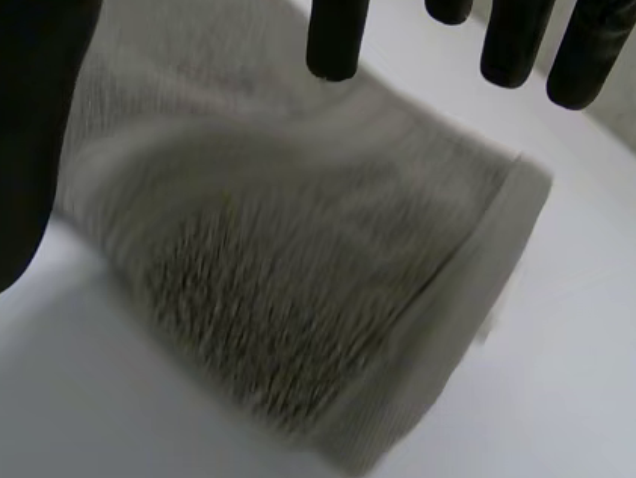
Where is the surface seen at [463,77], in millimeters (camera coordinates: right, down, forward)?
(119, -131, 481)

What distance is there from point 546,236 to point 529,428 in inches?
5.70

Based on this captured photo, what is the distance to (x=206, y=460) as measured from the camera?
0.668 feet

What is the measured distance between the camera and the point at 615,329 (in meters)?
0.333

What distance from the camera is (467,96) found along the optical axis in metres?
0.464

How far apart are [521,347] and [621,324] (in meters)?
0.088

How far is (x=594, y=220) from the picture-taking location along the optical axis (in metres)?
0.419

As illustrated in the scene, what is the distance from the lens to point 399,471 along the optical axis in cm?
22.8

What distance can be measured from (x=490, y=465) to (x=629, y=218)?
29.3 centimetres

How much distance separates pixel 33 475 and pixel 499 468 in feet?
0.569

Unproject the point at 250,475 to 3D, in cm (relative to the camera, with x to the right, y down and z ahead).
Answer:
(-2.3, 8.1, 20.6)

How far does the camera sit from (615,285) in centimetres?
36.3

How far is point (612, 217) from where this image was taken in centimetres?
44.0

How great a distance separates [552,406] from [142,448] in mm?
184

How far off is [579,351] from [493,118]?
21.6 centimetres

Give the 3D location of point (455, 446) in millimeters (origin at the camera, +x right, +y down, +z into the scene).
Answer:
(56, 85, 242)

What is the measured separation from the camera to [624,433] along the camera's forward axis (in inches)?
11.32

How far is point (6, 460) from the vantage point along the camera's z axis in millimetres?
180
